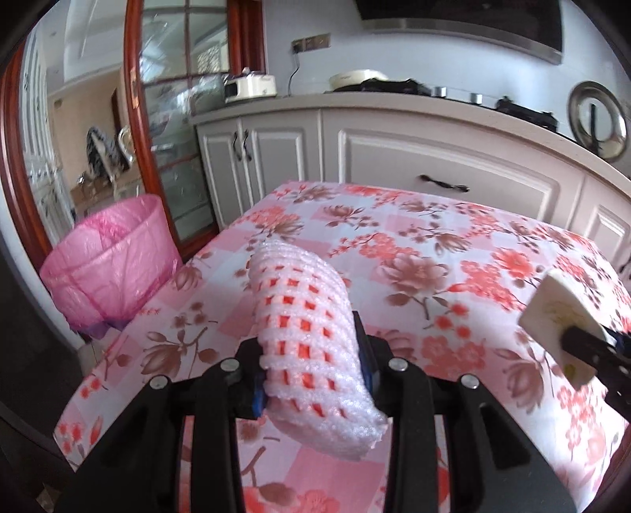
Input: Relative to the camera, is the pink bag near <111, 264> nearer than the surface at <123, 145>? (yes/no)
Output: yes
Input: What's the additional depth of the surface at <213, 232> compared with the surface at <338, 296>?
Output: around 1375 millimetres
Input: What's the camera's distance to the surface at <486, 320>?
Output: around 189 millimetres
Input: What's the extra depth of the surface at <333, 52> beyond the surface at <142, 242>?
Output: around 689 millimetres
Input: If you measured straight from the surface at <142, 242> to the pink bag near <111, 264> with a ruler, what would you get?
Output: around 51 millimetres
